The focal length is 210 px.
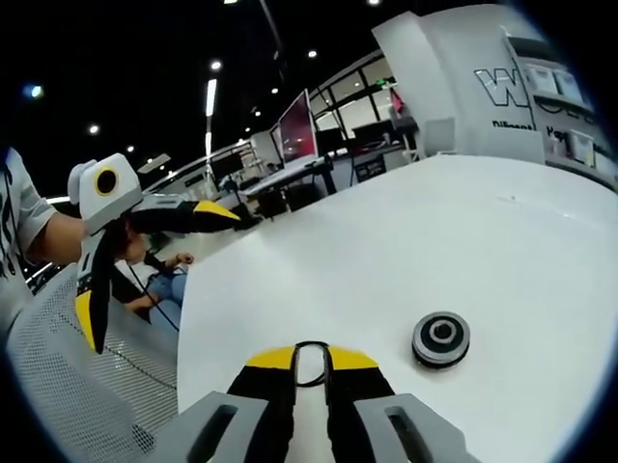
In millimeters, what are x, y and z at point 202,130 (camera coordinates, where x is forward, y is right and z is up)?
(3434, -2331, 2483)

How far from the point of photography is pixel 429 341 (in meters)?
0.106

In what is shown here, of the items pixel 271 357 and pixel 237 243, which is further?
pixel 237 243

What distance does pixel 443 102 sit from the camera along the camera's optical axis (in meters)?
1.398

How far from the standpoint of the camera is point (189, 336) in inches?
8.37

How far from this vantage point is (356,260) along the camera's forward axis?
10.06 inches

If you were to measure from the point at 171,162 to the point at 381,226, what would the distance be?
5.469m

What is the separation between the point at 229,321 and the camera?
221 millimetres

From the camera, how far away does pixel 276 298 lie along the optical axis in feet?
0.777

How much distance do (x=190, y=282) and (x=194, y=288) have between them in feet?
0.165

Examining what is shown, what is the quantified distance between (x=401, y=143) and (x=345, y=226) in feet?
7.830

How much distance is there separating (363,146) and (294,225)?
220.4 cm

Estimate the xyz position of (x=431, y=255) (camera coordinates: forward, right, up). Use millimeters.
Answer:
(212, 142, -11)

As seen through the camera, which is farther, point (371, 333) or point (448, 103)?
point (448, 103)

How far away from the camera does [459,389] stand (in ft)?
0.258

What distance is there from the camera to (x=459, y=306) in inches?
5.36
